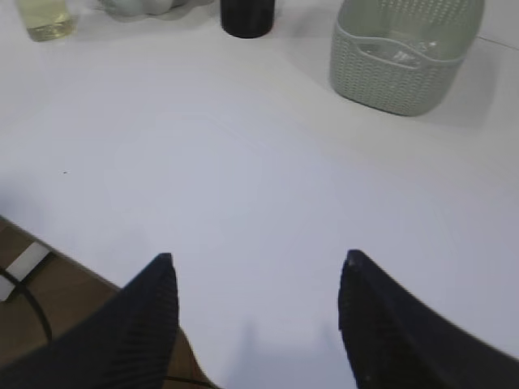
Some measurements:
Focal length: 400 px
Exercise: find the lateral displacement from the fingertips to the basket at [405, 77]. 6.6 in right
Tell me whether the jaws would still fall short of the basket once pushed 6 in along their axis. Answer yes or no. Yes
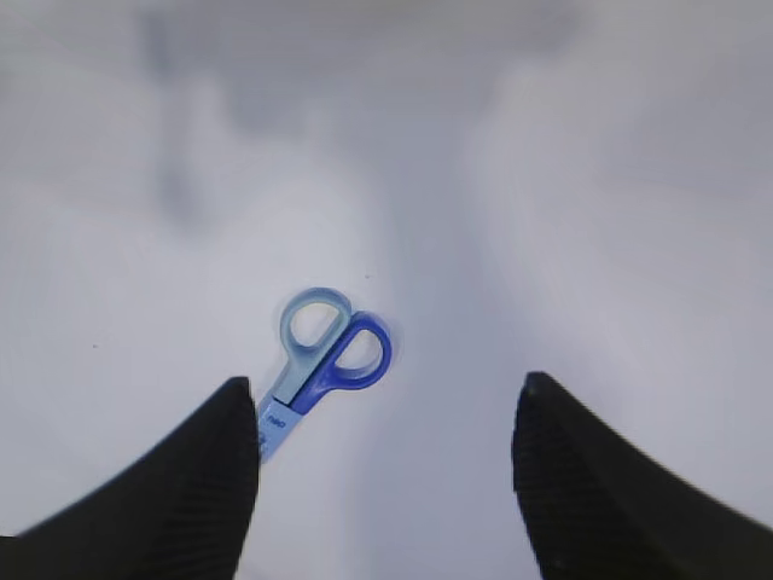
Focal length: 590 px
Exercise: find the lateral displacement from the fingertips to the blue scissors at [320, 355]. 1.0 in left
Tell me whether the jaws would still fall short of the blue scissors at [320, 355] once pushed 10 in along their axis. Answer yes or no. No
